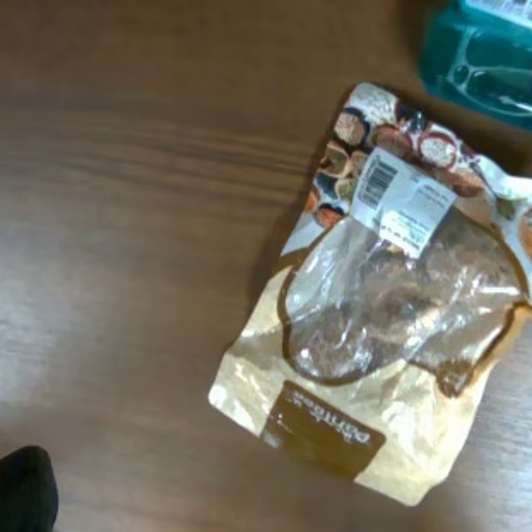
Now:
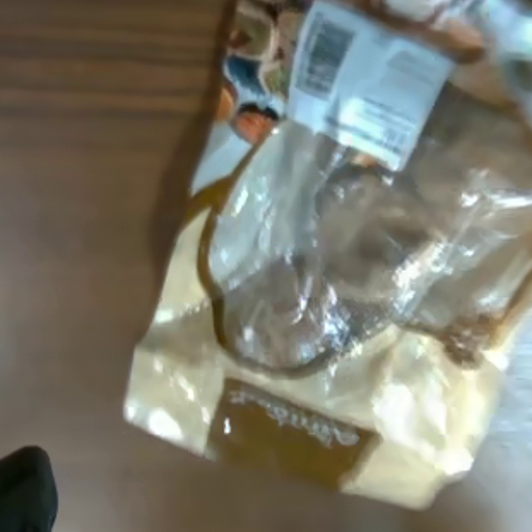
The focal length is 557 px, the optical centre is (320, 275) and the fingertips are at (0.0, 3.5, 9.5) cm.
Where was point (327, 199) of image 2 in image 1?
[368, 270]
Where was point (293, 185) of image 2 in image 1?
[347, 259]
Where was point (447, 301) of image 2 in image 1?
[440, 348]
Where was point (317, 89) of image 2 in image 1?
[370, 201]
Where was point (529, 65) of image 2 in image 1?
[507, 202]
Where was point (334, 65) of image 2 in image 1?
[382, 188]
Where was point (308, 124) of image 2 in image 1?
[362, 221]
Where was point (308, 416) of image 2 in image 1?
[338, 416]
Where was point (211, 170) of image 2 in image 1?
[296, 241]
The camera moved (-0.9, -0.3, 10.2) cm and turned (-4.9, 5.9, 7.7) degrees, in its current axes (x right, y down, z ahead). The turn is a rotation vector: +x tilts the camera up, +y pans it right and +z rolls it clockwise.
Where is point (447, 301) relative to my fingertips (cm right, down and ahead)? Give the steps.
Same point in image 1: (440, 348)
Lens distortion: small
Corrected for the turn = (440, 348) rotated by (4.9, -5.9, -7.7) degrees = (386, 287)
Parallax in x = 386 - 447 = -61 px
Pixels from centre = 386 - 320 = 66 px
Depth = (focal length · move right - pixels from centre · move ahead) / parallax = (557 · (-0.9) - 66 · 10.2) / (-61) = (-501.3 - 673.2) / (-61) = -1174.5 / (-61) = 19.3 cm
Right of the camera = (x - centre x) · depth / focal length = (447 - 320) · 19.3 / 557 = 4.4 cm
Down from the camera = (y - centre y) · depth / focal length = (301 - 275) · 19.3 / 557 = 0.9 cm
Offset = (right, down, depth) - fingertips = (4.4, 0.9, 19.3) - (0.0, 3.5, 9.5) = (4.4, -2.6, 9.8) cm
Between the fingers? no
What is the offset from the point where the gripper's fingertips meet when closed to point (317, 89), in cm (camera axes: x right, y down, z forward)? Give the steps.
Same point in image 1: (370, 201)
Lens distortion: small
Corrected for the turn = (370, 201) rotated by (4.9, -5.9, -7.7) degrees = (299, 150)
Parallax in y = 150 - 89 = 61 px
Pixels from centre = 150 - 275 = -125 px
Depth = (focal length · move down - pixels from centre · move ahead) / parallax = (557 · (-0.3) - (-125) · 10.2) / 61 = (-167.1 - (-1275)) / 61 = 1107.9 / 61 = 18.2 cm
Right of the camera = (x - centre x) · depth / focal length = (317 - 320) · 18.2 / 557 = -0.1 cm
Down from the camera = (y - centre y) · depth / focal length = (89 - 275) · 18.2 / 557 = -6.1 cm
Offset = (right, down, depth) - fingertips = (-0.1, -6.1, 18.2) - (0.0, 3.5, 9.5) = (-0.1, -9.6, 8.7) cm
Between the fingers? no
